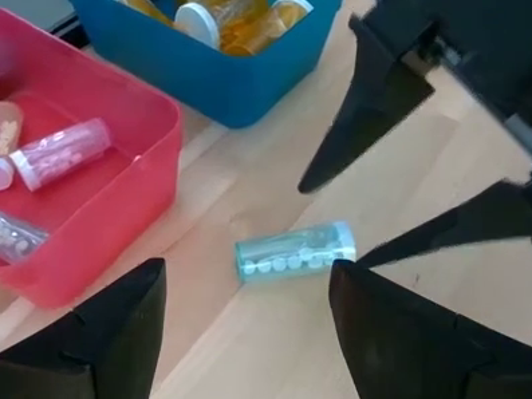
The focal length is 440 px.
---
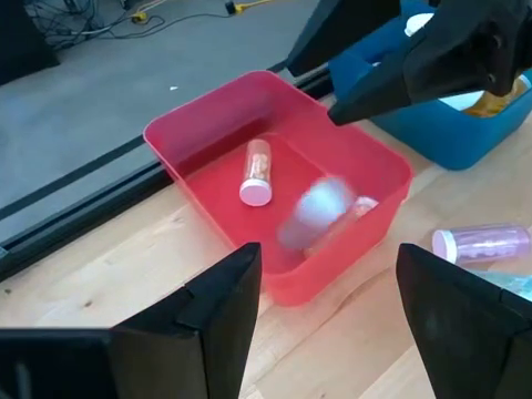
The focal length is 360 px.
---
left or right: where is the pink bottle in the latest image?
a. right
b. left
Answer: a.
